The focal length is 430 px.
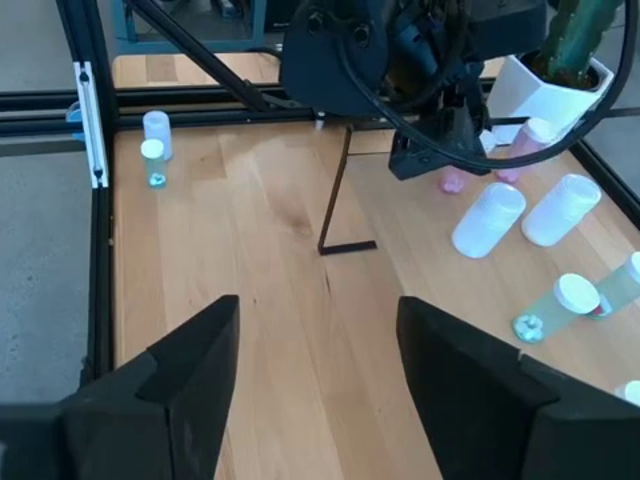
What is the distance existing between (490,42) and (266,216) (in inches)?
12.92

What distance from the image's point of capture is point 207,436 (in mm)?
74

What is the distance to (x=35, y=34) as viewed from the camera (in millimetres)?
1843

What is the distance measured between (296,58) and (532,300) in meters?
0.265

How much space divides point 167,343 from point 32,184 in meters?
1.680

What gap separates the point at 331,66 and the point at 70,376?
117.9 cm

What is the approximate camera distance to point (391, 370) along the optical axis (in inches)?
18.02

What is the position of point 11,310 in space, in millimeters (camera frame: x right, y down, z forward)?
(-884, 201, 1162)

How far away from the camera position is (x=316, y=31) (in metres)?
0.227

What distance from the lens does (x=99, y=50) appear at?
0.481m

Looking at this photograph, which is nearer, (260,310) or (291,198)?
(260,310)

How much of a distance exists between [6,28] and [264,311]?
218.8 cm

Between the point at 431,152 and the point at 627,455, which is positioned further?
the point at 431,152

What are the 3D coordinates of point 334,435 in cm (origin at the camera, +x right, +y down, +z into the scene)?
(1.2, 18.3, 40.8)

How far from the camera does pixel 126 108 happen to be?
0.602m

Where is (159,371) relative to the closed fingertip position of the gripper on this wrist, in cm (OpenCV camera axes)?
(-2.5, 0.1, -4.6)

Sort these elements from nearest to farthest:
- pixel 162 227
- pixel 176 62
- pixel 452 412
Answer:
pixel 452 412
pixel 162 227
pixel 176 62

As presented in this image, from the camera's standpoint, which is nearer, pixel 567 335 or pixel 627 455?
pixel 627 455

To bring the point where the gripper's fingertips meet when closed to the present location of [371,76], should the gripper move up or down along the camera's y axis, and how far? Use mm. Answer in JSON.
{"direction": "up", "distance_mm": 109}

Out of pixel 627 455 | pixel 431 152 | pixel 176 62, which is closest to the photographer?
pixel 627 455

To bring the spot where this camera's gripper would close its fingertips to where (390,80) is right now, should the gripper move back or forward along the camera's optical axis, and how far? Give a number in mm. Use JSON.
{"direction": "forward", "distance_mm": 208}

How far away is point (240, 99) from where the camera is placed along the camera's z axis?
608 millimetres

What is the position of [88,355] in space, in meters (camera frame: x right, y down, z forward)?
(-0.225, 0.112, 0.403)

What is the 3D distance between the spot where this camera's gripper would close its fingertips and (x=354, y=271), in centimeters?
41.6

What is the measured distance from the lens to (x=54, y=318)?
3.853 feet

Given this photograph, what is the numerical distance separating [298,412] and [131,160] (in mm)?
389

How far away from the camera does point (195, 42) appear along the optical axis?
1.683 ft
